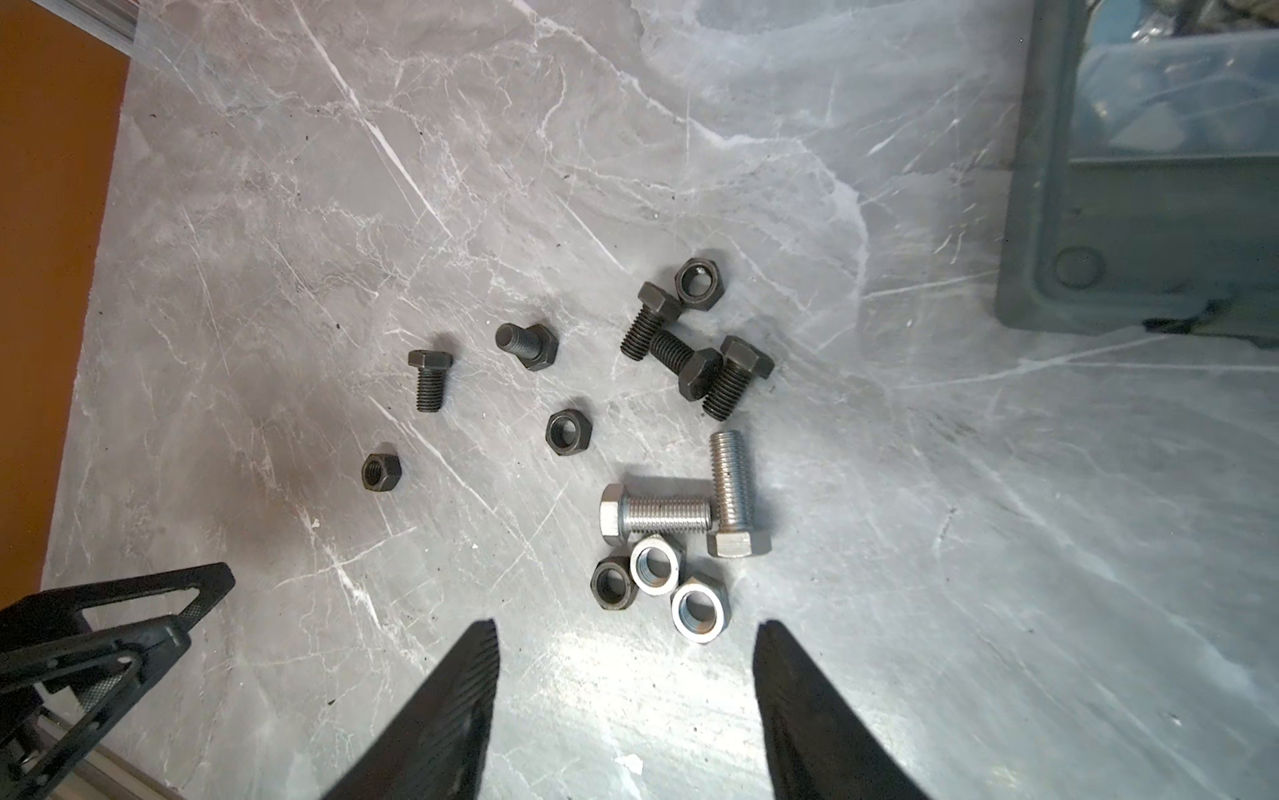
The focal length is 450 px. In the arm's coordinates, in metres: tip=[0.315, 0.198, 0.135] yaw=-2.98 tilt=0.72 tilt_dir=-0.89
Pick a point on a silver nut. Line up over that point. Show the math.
Silver nut: at (699, 621)
Going straight down, the gripper lands at: (716, 554)
Offset right in the image ≈ -0.012 m
Offset up in the image ≈ -0.031 m
Image right, in the arm's axes = (cos(yaw), sin(yaw)) = (cos(-2.98), sin(-2.98)) = (-0.987, -0.161)
Image up, in the arm's axes = (-sin(yaw), cos(yaw)) = (0.161, -0.987)
Move = offset right · image right + offset up · image up = -0.012 · (-0.987, -0.161) + (-0.031) · (0.161, -0.987) = (0.007, 0.033) m
Goal = tip + move = (0.315, 0.198) + (0.007, 0.033) = (0.322, 0.231) m
Distance to move = √(0.007² + 0.033²) = 0.034 m
Lined up before the move (within 0.02 m)? 0.034 ≥ 0.02, so no
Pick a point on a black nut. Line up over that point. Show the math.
Black nut: at (566, 426)
Going straight down, the gripper lands at: (716, 554)
Offset right in the image ≈ -0.083 m
Offset up in the image ≈ 0.052 m
Image right, in the arm's axes = (cos(yaw), sin(yaw)) = (cos(-2.98), sin(-2.98)) = (-0.987, -0.161)
Image up, in the arm's axes = (-sin(yaw), cos(yaw)) = (0.161, -0.987)
Move = offset right · image right + offset up · image up = -0.083 · (-0.987, -0.161) + 0.052 · (0.161, -0.987) = (0.090, -0.038) m
Goal = tip + move = (0.315, 0.198) + (0.090, -0.038) = (0.405, 0.160) m
Distance to move = √(0.090² + (-0.038)²) = 0.098 m
Lined up before the move (within 0.02 m)? 0.098 ≥ 0.02, so no
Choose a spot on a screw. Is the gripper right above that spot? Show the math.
Screw: at (433, 362)
Going straight down, the gripper lands at: (716, 554)
Offset right in the image ≈ -0.161 m
Offset up in the image ≈ 0.088 m
Image right, in the arm's axes = (cos(yaw), sin(yaw)) = (cos(-2.98), sin(-2.98)) = (-0.987, -0.161)
Image up, in the arm's axes = (-sin(yaw), cos(yaw)) = (0.161, -0.987)
Move = offset right · image right + offset up · image up = -0.161 · (-0.987, -0.161) + 0.088 · (0.161, -0.987) = (0.173, -0.061) m
Goal = tip + move = (0.315, 0.198) + (0.173, -0.061) = (0.488, 0.137) m
Distance to move = √(0.173² + (-0.061)²) = 0.183 m
Lined up (within 0.02 m)? 0.183 ≥ 0.02, so no
